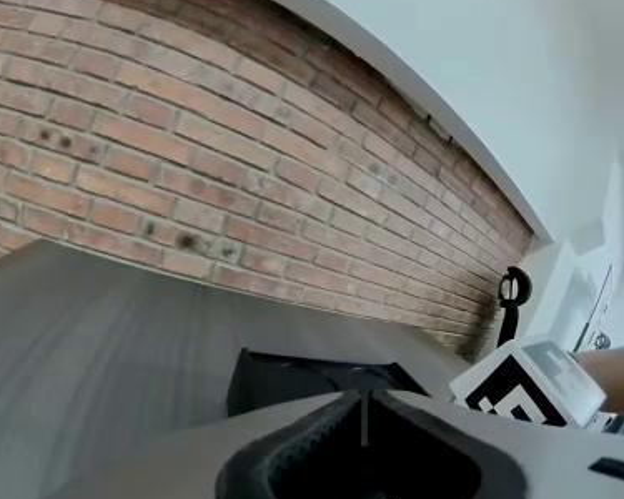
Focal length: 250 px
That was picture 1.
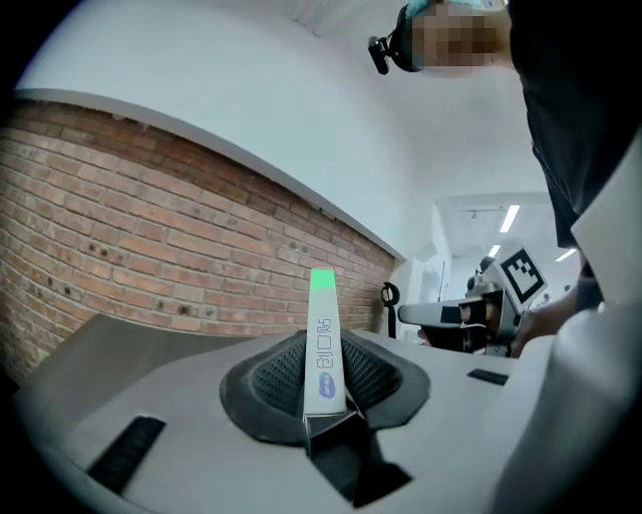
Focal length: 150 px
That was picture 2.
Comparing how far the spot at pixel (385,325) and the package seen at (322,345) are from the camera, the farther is the spot at pixel (385,325).
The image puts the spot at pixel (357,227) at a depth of 888 mm.
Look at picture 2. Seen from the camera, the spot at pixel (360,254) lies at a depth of 1065 mm.
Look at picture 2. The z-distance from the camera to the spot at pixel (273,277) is 653 mm.
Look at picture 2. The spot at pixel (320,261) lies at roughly 827 mm from the camera.
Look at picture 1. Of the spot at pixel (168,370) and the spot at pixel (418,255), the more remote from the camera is the spot at pixel (418,255).
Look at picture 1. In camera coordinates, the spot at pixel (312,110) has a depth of 593 mm.
